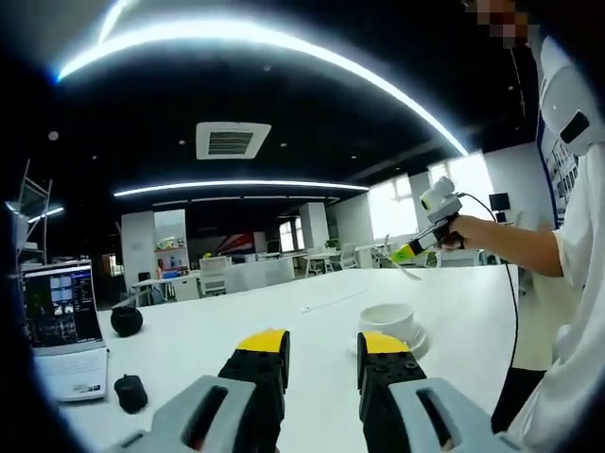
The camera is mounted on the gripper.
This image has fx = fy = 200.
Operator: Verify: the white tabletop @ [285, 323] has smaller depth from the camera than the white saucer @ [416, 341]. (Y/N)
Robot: N
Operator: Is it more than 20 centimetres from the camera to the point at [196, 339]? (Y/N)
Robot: Y
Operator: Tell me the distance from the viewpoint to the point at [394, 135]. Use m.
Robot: The point at [394, 135] sits about 2.928 metres away.
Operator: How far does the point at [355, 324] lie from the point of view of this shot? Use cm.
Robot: 45.7 centimetres, roughly.
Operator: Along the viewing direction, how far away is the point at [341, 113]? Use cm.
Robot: Approximately 225.8 centimetres.
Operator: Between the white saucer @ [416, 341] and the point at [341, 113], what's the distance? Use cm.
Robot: I'd say 273.5 centimetres.
